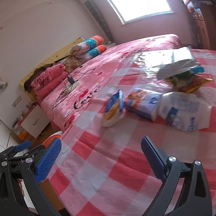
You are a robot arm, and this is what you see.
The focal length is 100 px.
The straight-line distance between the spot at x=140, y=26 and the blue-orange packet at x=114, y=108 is 2.679 m.
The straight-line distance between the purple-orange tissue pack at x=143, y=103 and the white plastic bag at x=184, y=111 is 0.074 m.
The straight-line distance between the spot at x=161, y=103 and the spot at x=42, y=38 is 2.546 m.
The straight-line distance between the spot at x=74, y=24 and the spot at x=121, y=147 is 3.022 m.
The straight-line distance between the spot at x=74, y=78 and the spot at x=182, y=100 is 1.205 m.
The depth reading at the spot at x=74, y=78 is 1.163 m.
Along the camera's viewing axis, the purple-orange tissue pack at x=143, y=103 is 0.169 m out.
